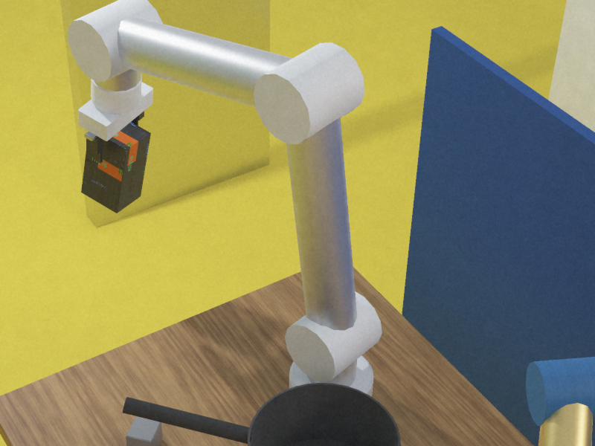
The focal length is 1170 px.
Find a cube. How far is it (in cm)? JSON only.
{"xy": [144, 432], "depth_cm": 162.0}
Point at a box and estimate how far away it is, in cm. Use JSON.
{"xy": [117, 169], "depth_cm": 182.4}
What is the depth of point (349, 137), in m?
3.689
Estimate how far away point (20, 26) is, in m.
4.186
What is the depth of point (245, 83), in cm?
147.8
